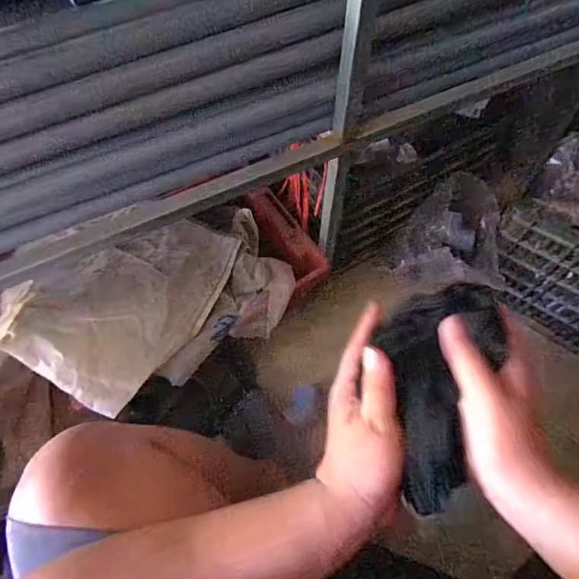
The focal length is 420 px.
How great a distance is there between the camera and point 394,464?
0.327 metres

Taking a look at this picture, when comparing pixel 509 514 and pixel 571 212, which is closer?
pixel 509 514

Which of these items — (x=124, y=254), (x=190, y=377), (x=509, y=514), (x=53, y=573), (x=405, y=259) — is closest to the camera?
(x=53, y=573)

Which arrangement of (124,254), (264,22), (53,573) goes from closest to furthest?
(53,573), (264,22), (124,254)

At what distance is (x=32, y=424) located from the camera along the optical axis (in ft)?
2.567

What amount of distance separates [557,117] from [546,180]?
5.86 inches

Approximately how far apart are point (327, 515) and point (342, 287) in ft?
2.010

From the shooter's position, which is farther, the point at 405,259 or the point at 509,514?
the point at 405,259

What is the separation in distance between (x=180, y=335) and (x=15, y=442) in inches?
14.35

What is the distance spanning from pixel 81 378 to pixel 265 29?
0.583 metres

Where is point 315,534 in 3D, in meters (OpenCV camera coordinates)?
(0.017, 0.172, 0.315)

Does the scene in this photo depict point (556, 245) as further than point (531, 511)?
Yes

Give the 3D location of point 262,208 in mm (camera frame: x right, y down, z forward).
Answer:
(-60, -177, 894)

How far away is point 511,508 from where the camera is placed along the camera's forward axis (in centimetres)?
32.8

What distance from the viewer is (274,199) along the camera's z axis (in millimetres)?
900

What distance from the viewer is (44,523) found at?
34.9 centimetres

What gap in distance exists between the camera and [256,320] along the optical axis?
2.535ft

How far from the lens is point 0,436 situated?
729 millimetres

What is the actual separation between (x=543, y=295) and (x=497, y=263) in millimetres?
114

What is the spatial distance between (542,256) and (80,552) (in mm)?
794

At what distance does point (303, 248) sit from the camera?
0.832 m

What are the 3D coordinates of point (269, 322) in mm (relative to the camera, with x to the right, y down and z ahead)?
(-39, 56, 758)

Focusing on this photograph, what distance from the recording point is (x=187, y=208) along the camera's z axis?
864 mm
